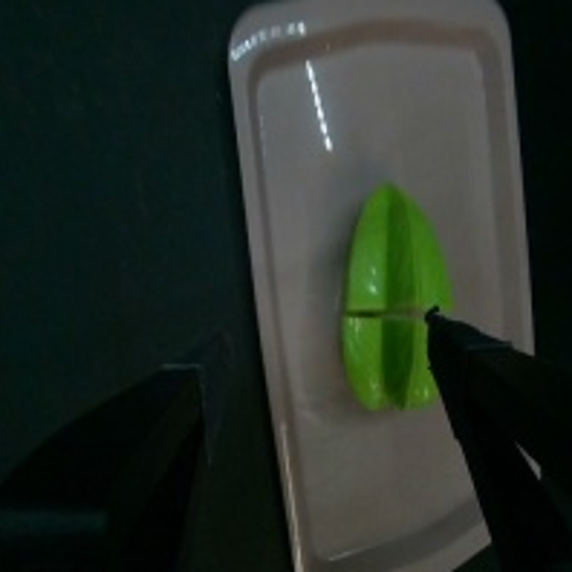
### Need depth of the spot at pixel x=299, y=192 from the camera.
about 8.7 inches

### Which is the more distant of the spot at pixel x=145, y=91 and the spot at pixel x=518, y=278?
the spot at pixel x=518, y=278

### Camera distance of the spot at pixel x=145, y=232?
about 8.0 inches

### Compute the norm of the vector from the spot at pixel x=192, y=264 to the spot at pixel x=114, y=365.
about 1.9 inches

